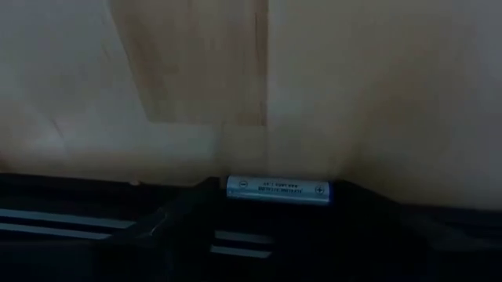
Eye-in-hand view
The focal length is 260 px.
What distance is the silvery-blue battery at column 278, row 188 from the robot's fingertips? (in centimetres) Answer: ~1.6 cm.
